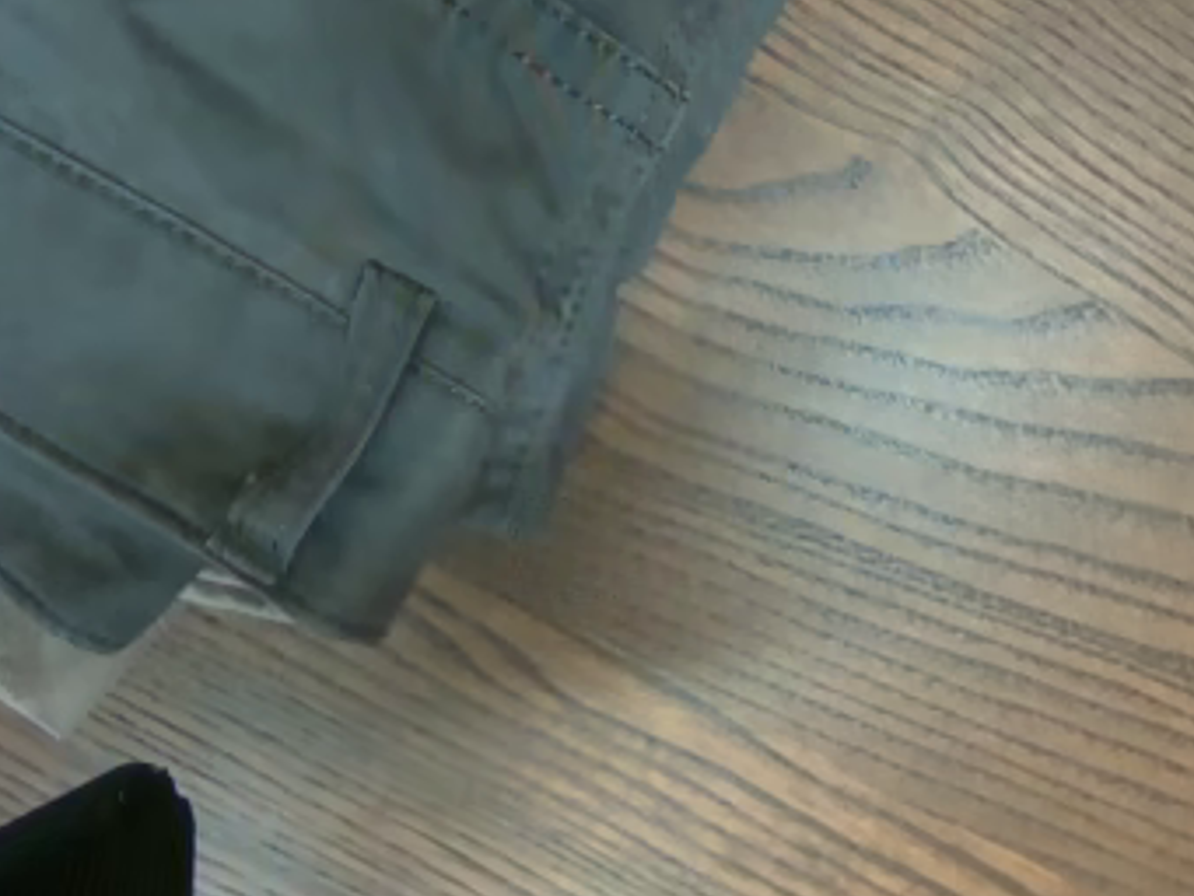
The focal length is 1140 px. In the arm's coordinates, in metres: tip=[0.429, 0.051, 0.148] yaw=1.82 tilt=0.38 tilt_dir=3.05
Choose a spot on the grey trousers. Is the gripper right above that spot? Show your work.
Grey trousers: at (166, 110)
Spot straight below the gripper: (639, 512)
Gap right in the picture ≈ -0.068 m
Gap up in the picture ≈ 0.070 m
Picture right, in the arm's axes = (cos(yaw), sin(yaw)) = (cos(1.82), sin(1.82)) = (-0.247, 0.969)
Picture up, in the arm's axes = (-sin(yaw), cos(yaw)) = (-0.969, -0.247)
Move = gap right × picture right + gap up × picture up = -0.068 × (-0.247, 0.969) + 0.070 × (-0.969, -0.247) = (-0.051, -0.083) m
Goal = tip + move = (0.429, 0.051) + (-0.051, -0.083) = (0.378, -0.032) m
Length of the move = √((-0.051)² + (-0.083)²) = 0.097 m
Lined up (within 0.02 m)? 0.097 ≥ 0.02, so no
